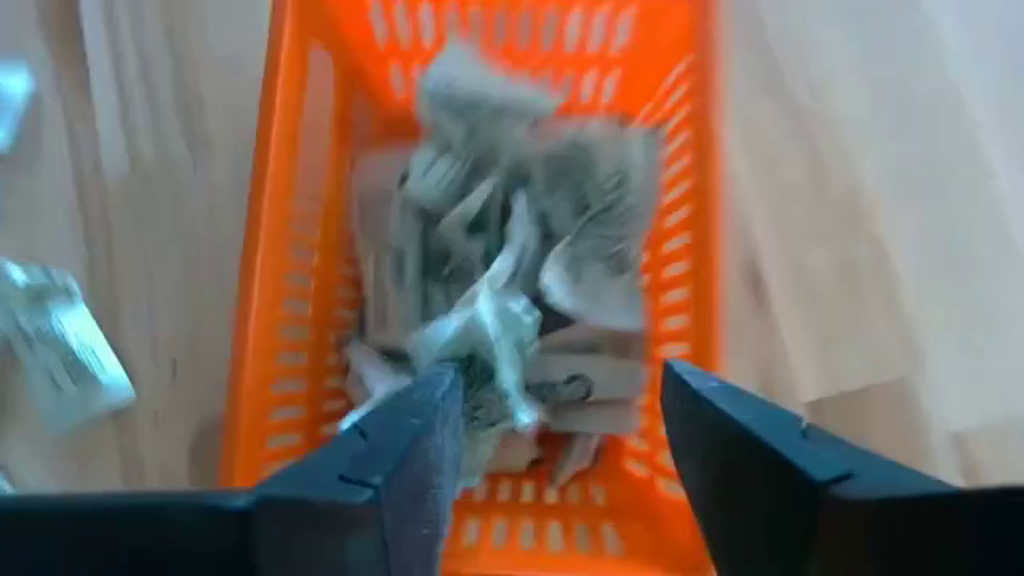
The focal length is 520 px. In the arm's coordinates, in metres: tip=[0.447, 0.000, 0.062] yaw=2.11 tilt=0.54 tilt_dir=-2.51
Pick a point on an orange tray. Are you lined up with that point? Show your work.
Orange tray: pixel (482, 240)
Where the gripper would land: (563, 379)
Gap right in the picture ≈ -0.023 m
Gap up in the picture ≈ 0.041 m
Picture right, in the arm's axes = (cos(yaw), sin(yaw)) = (cos(2.11), sin(2.11)) = (-0.513, 0.858)
Picture up, in the arm's axes = (-sin(yaw), cos(yaw)) = (-0.858, -0.513)
Move = gap right × picture right + gap up × picture up = -0.023 × (-0.513, 0.858) + 0.041 × (-0.858, -0.513) = (-0.023, -0.041) m
Goal = tip + move = (0.447, 0.000) + (-0.023, -0.041) = (0.424, -0.041) m
Length of the move = √((-0.023)² + (-0.041)²) = 0.047 m
Lined up (within 0.02 m)? 0.047 ≥ 0.02, so no
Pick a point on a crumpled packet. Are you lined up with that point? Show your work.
Crumpled packet: pixel (493, 340)
Where the gripper would land: (563, 379)
Gap right in the picture ≈ -0.019 m
Gap up in the picture ≈ 0.010 m
Picture right, in the arm's axes = (cos(yaw), sin(yaw)) = (cos(2.11), sin(2.11)) = (-0.513, 0.858)
Picture up, in the arm's axes = (-sin(yaw), cos(yaw)) = (-0.858, -0.513)
Move = gap right × picture right + gap up × picture up = -0.019 × (-0.513, 0.858) + 0.010 × (-0.858, -0.513) = (0.001, -0.021) m
Goal = tip + move = (0.447, 0.000) + (0.001, -0.021) = (0.448, -0.021) m
Length of the move = √(0.001² + (-0.021)²) = 0.021 m
Lined up (within 0.02 m)? 0.021 ≥ 0.02, so no
